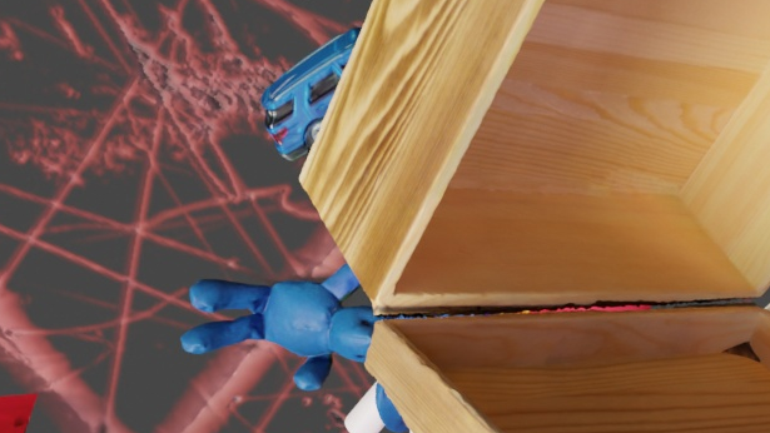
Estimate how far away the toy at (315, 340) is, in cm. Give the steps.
Edges: (190, 288), (407, 431)
Physical size: about 15.7 cm
Size in the image = sqrt((407 - 190)^2 + (431 - 288)^2) = 260 px
Focal length: about 1150 px
Depth = focal length * physical size / size in the image = 1150 * 15.7 / 260 = 69.4 cm
